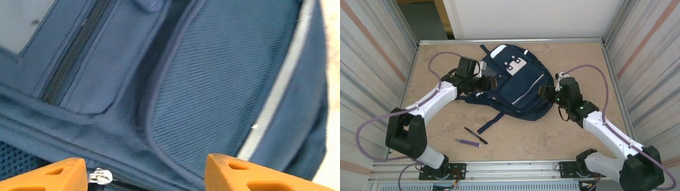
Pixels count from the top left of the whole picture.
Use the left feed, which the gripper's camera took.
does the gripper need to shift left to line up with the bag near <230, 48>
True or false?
false
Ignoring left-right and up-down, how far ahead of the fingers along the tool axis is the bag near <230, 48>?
124 mm
